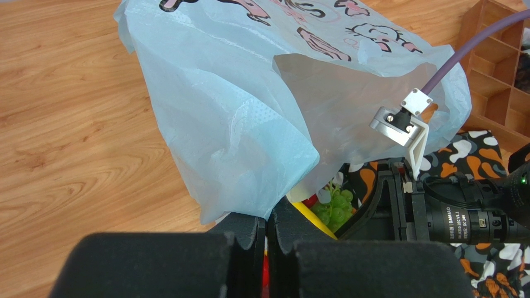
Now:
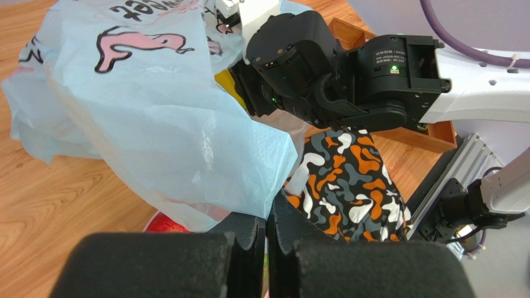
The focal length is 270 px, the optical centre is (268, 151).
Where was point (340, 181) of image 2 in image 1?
hidden
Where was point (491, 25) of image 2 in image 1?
out of view
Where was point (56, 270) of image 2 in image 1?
[158, 205]
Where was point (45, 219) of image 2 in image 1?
[156, 160]
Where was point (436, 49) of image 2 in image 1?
out of view
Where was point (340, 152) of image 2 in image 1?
[452, 161]
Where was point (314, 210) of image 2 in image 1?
hidden
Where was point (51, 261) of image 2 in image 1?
[155, 196]
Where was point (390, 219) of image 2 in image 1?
[502, 255]
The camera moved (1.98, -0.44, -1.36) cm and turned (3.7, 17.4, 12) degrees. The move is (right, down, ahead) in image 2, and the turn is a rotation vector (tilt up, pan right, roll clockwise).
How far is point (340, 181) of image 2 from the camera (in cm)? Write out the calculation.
In image 1: hidden, so can't triangulate
Depth by eye: about 51.0 cm
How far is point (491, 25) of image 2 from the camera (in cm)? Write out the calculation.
In image 1: out of view, so can't triangulate
Depth by eye: about 61.2 cm
